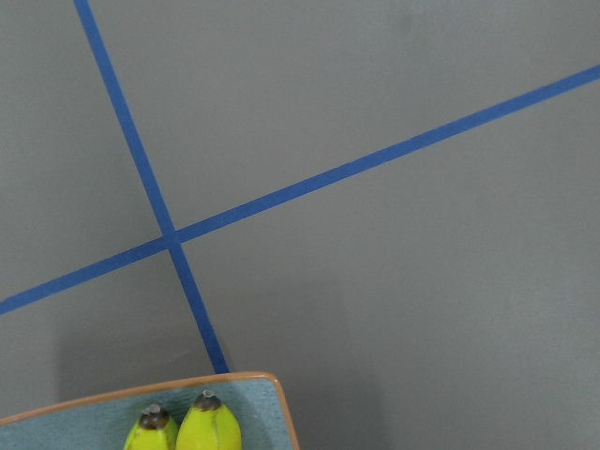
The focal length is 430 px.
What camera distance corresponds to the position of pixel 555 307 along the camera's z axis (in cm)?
32.7

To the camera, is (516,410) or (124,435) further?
(516,410)

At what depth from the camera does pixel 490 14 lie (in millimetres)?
332

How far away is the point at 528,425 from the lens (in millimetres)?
325

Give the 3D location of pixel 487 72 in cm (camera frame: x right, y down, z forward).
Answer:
(14.2, -11.7, 33.1)

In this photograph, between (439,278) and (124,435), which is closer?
(124,435)

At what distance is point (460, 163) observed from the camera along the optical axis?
12.95 inches

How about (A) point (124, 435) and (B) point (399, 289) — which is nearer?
(A) point (124, 435)

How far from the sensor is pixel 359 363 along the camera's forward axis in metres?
0.325

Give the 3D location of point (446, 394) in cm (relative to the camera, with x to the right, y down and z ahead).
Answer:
(11.0, 12.5, 32.5)

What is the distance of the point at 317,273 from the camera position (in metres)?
0.327

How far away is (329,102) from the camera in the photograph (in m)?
0.329

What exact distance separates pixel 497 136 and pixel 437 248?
0.097 metres

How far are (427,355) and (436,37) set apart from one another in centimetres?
24.1

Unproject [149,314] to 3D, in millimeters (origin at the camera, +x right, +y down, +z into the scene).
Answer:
(-112, 66, 325)

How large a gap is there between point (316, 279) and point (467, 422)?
15.5cm

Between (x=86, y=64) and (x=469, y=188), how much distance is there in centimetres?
30.4

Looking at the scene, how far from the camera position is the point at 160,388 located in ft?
0.873

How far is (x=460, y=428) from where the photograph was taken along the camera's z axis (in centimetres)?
32.5

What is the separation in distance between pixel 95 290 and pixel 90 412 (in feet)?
0.300

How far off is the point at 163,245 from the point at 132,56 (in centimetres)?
14.5
